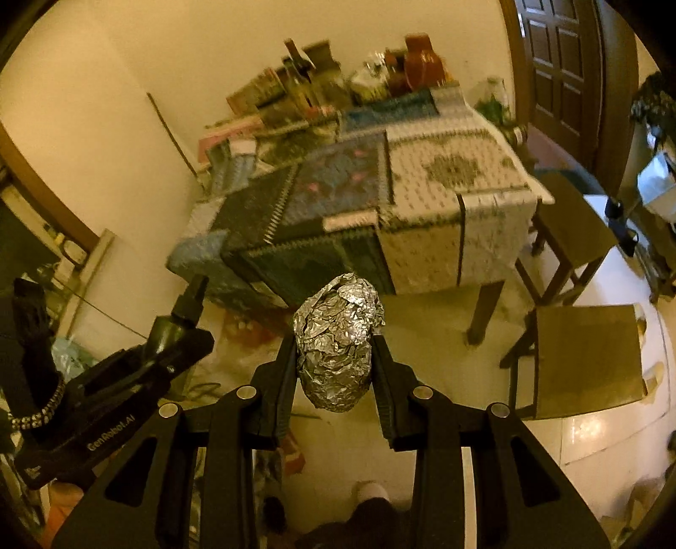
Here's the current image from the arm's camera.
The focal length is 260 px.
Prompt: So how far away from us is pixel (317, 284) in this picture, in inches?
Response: 19.5

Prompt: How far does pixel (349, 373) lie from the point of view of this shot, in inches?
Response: 3.8

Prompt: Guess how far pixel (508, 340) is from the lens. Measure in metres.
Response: 0.749

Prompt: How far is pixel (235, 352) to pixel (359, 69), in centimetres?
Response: 122.6

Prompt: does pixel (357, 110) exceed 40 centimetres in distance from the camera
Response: yes

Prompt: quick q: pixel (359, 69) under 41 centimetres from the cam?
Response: no

